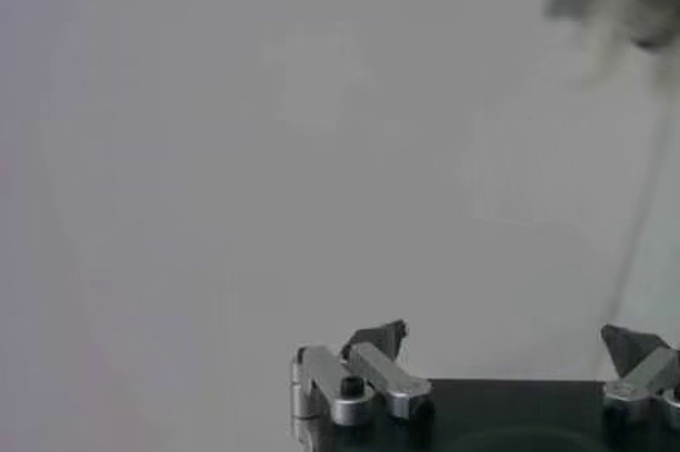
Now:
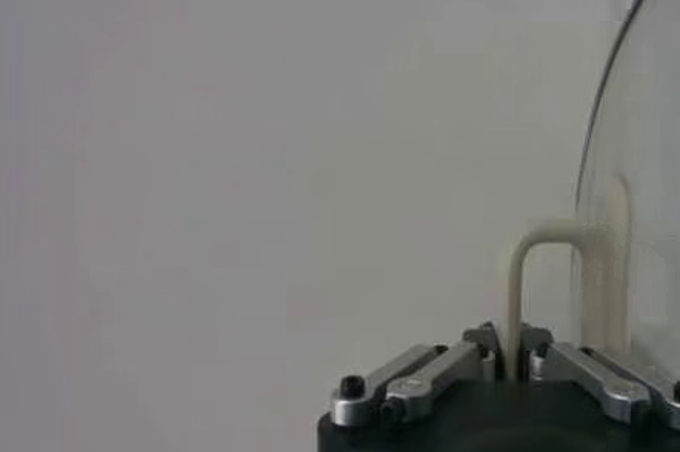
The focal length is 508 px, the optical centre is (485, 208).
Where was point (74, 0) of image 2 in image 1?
[235, 23]
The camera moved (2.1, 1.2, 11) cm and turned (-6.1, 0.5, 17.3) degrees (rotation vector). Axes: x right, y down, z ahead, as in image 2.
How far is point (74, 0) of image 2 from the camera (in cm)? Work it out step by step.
In image 1: (235, 23)
Lens distortion: small
Corrected for the turn = (235, 23) rotated by (6.1, -0.5, -17.3) degrees = (166, 48)
Parallax in x = 166 − 74 = 92 px
Pixels from centre = 166 − 485 = -319 px
Depth = (focal length × move right − pixels from centre × move ahead) / parallax = (508 × 2.1 − (-319) × 11) / 92 = (1066.8 − (-3509)) / 92 = 4575.8 / 92 = 49.7 cm
